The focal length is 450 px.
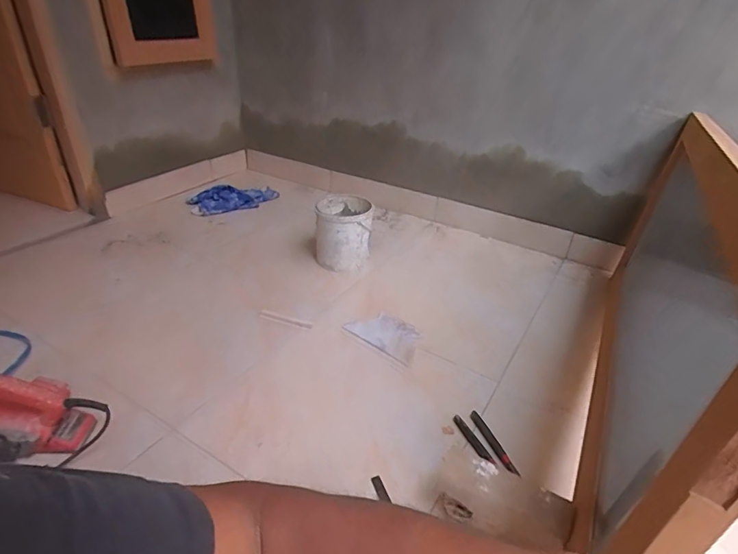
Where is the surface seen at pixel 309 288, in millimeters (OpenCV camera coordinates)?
(-172, 33, 1305)

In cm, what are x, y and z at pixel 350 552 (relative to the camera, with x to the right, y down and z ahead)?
(-1.3, 18.6, 30.3)

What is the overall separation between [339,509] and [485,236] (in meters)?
1.40

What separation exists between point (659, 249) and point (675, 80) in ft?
1.46

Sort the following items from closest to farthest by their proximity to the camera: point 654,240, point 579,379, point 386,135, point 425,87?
point 579,379
point 654,240
point 425,87
point 386,135

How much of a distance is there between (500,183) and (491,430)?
92.0cm

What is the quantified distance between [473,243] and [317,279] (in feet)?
1.90

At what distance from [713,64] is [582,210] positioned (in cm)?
48.2

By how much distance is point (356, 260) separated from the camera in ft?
4.47

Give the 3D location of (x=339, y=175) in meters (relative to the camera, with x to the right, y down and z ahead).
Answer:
(-0.123, -0.428, 1.897)

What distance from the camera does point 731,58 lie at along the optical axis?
1.09 meters

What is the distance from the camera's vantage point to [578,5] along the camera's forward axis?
46.71 inches

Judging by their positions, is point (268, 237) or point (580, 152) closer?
point (580, 152)

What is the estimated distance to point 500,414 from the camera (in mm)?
951

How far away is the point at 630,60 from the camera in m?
1.20

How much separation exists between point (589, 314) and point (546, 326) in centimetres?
14.7

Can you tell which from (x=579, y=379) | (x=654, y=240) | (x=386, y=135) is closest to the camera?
(x=579, y=379)

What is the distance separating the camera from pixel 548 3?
1229 mm

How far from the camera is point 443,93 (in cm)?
152.0

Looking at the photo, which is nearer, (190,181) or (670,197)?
(670,197)

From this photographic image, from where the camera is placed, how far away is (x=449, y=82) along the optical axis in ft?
4.89

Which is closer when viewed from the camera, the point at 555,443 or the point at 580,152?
the point at 555,443

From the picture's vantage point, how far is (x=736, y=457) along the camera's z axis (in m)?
0.32
